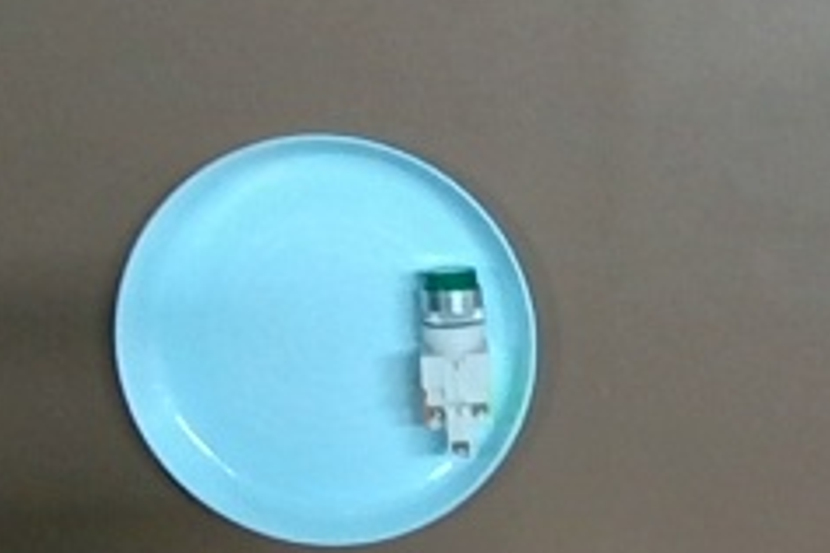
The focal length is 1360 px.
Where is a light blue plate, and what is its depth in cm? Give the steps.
Pixel: (267, 299)
Edges: (117, 341), (534, 341)
Size in pixels = 534 − 117 = 417 px
Physical size ≈ 18.4 cm
Depth = focal length × physical size ÷ size in pixels = 1360 × 18.4 ÷ 417 = 60.0 cm
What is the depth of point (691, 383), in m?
0.620
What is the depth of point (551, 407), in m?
0.622
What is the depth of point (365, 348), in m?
0.610
